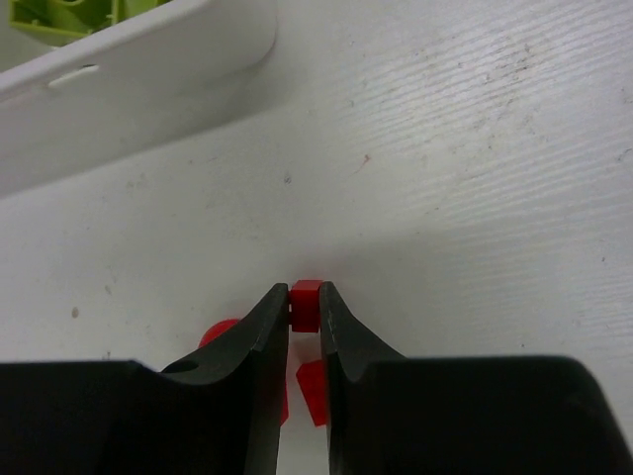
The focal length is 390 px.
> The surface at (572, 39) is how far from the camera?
12.8 cm
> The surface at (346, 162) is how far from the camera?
15.1 cm
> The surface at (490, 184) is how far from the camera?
14.0 cm
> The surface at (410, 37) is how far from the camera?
14.0 cm
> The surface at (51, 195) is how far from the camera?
18.7 cm
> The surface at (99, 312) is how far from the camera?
18.9 cm
